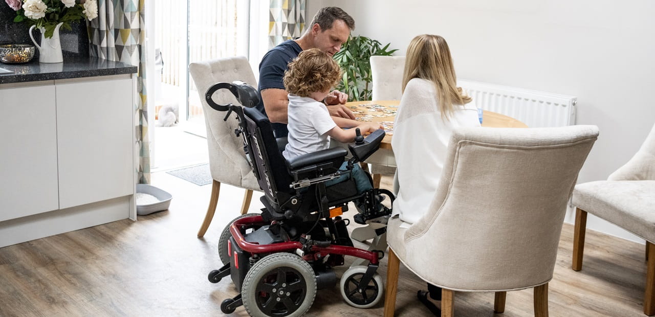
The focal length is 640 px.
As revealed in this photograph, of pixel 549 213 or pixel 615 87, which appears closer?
pixel 549 213

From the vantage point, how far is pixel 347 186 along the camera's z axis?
8.32ft

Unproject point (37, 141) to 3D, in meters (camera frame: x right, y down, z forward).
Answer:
(-1.39, -0.08, 3.05)

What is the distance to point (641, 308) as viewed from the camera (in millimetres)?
2764

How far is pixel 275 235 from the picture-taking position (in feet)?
8.45

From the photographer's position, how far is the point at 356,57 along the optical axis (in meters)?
4.57

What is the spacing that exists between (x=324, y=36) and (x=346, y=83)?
140 cm

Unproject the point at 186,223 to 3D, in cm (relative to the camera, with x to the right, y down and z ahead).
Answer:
(-78, 36, 350)

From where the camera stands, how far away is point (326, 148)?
8.32 ft

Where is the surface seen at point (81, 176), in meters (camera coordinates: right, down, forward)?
(-1.26, 0.09, 3.27)

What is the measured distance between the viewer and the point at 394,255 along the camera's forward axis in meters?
2.35

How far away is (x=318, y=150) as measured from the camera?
2.50m

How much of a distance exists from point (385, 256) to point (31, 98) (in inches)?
73.4

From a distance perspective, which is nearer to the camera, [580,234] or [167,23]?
[580,234]

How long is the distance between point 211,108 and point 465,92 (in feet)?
4.00

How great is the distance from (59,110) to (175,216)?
0.88 metres

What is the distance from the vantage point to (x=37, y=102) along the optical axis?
301 centimetres

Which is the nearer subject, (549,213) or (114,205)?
(549,213)

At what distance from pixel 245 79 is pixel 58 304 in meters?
1.40

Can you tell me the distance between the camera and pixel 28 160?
305cm

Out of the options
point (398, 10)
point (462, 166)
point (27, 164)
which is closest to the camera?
point (462, 166)

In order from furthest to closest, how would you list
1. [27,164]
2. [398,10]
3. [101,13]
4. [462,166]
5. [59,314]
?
[398,10], [101,13], [27,164], [59,314], [462,166]

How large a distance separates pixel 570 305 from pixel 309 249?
118 centimetres
